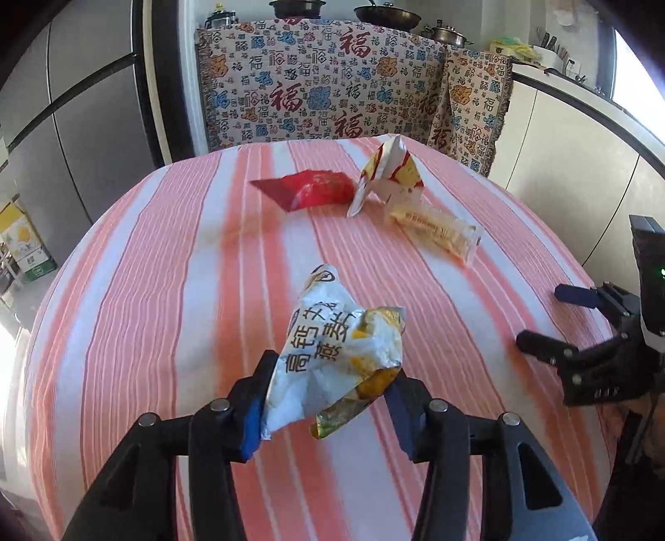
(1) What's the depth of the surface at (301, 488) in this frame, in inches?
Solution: 3.6 inches
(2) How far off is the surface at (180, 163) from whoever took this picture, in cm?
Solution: 32.2 centimeters
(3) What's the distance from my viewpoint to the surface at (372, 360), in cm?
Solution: 8.7 centimeters
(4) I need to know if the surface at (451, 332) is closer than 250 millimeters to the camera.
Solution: yes
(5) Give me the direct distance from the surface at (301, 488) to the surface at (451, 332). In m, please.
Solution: 0.130 meters
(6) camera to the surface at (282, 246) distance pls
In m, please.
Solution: 0.200 meters
